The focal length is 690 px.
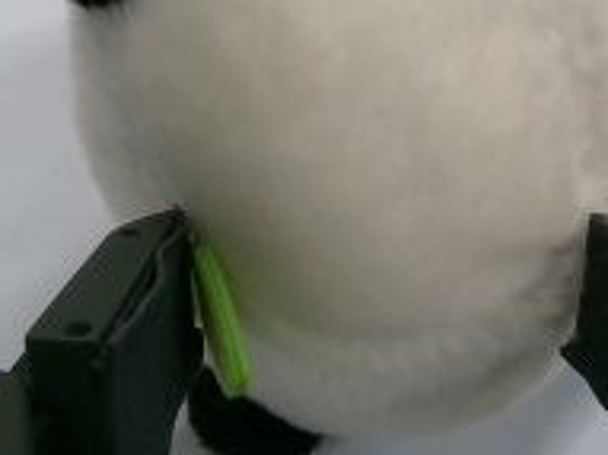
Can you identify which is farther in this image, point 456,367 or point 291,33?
point 456,367

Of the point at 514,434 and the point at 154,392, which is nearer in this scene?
the point at 154,392

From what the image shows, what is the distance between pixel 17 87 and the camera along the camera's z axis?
213mm

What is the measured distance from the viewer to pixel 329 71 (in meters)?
0.093

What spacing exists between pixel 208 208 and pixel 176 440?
0.263 ft

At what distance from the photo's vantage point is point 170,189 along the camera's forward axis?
0.101 metres

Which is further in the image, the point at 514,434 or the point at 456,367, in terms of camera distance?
the point at 514,434

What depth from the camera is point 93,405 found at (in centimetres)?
7.0

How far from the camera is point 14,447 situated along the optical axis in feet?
0.204

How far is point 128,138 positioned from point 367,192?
3.5cm

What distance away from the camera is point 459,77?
0.313ft

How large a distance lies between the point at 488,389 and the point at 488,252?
0.036 meters

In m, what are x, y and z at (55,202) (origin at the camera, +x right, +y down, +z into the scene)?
(-0.067, -0.007, 0.190)

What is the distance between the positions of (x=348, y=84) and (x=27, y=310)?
112 mm

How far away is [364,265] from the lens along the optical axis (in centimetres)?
10.5

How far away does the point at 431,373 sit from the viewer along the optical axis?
115 millimetres

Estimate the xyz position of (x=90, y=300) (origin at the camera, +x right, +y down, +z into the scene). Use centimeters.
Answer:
(-2.3, 0.8, 7.7)
